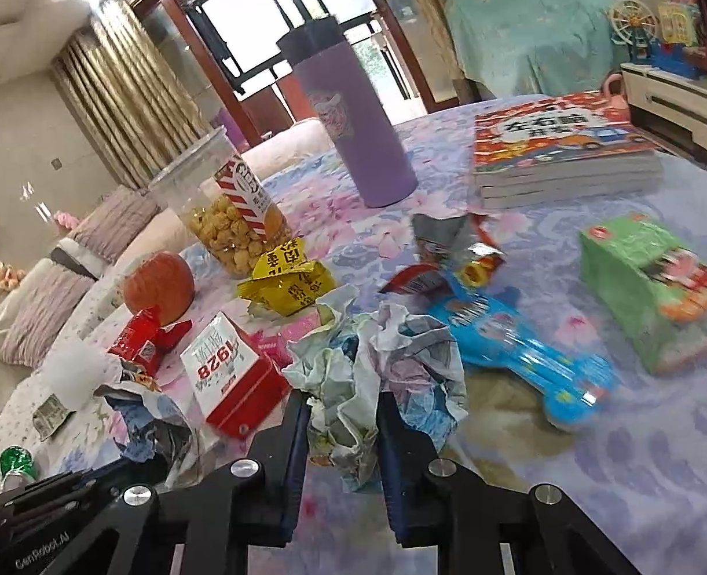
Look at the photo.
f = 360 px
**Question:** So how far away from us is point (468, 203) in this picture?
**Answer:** 27.7 centimetres.

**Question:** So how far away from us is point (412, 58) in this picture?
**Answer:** 215.1 centimetres.

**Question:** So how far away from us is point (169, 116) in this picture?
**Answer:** 215.4 centimetres.

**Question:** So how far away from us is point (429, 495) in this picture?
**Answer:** 7.1 centimetres.

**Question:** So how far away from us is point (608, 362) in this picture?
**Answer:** 12.2 centimetres.

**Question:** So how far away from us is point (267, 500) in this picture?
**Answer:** 6.9 centimetres.

